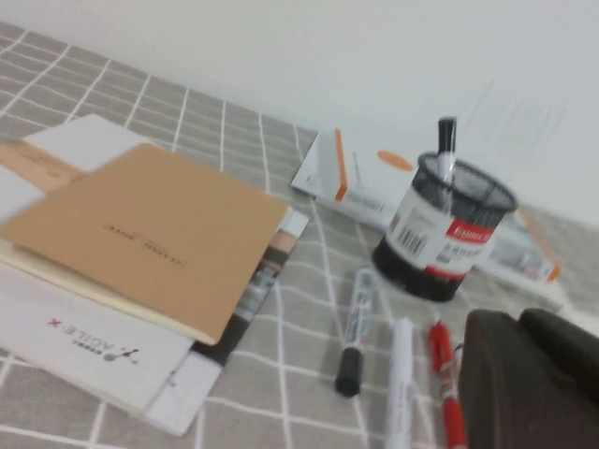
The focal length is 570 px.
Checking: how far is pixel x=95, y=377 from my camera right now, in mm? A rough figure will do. 288 mm
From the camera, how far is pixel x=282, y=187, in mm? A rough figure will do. 582 mm
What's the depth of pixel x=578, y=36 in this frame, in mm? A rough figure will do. 737 mm
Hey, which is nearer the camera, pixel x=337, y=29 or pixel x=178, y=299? pixel x=178, y=299
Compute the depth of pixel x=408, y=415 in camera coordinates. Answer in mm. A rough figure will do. 335 mm
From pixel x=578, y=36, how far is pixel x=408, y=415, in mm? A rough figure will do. 618 mm
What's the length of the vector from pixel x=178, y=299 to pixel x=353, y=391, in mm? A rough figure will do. 120 mm
